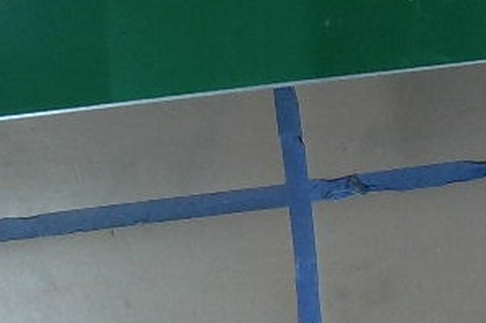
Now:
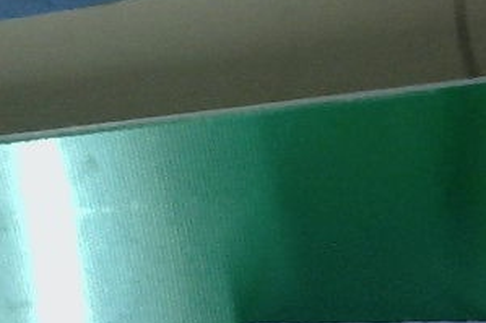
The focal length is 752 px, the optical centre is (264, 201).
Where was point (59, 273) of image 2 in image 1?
out of view
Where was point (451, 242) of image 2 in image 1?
out of view
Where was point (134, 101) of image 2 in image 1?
out of view
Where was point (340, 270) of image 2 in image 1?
out of view
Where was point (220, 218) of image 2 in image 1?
out of view
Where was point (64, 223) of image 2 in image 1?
out of view
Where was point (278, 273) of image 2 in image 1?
out of view
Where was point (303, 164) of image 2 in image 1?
out of view
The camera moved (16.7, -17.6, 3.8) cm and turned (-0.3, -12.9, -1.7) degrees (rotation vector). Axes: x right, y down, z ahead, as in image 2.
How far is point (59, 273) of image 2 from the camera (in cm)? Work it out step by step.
Match in image 1: out of view, so can't triangulate
Depth ≈ 17.7 cm
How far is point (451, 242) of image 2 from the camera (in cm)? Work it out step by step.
Match in image 1: out of view, so can't triangulate
Depth ≈ 15.9 cm
